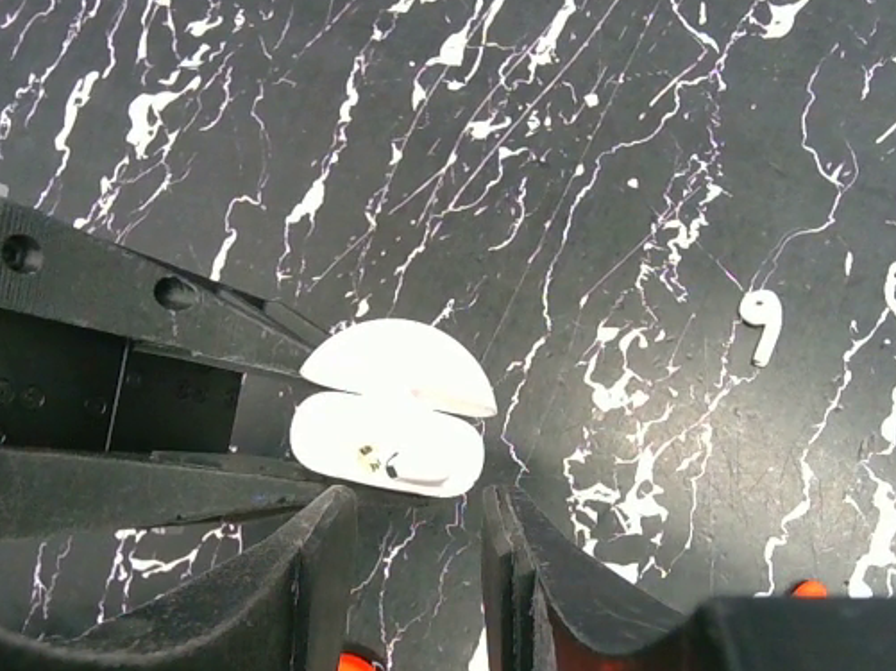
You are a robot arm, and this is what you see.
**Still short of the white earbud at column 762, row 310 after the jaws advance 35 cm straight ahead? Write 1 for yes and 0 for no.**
0

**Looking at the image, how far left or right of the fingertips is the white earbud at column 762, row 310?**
right 14.6 cm

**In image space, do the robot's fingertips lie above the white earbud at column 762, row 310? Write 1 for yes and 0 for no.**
0

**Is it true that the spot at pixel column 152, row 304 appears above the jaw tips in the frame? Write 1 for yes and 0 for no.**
1

